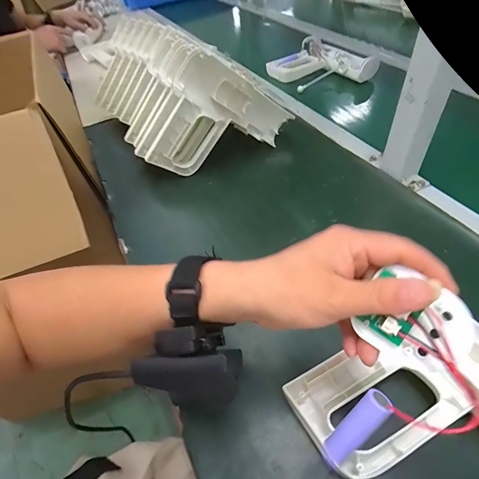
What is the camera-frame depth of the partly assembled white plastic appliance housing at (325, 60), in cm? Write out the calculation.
Opposite edges: (267, 74), (376, 56)
Physical size parallel to the image plane ≈ 26.8 cm
Size in pixels = sqrt((376 - 267)^2 + (74 - 56)^2) = 110 px
Focal length ≈ 300 px
Distance = focal length * physical size / size in pixels = 300 * 26.8 / 110 = 73.1 cm
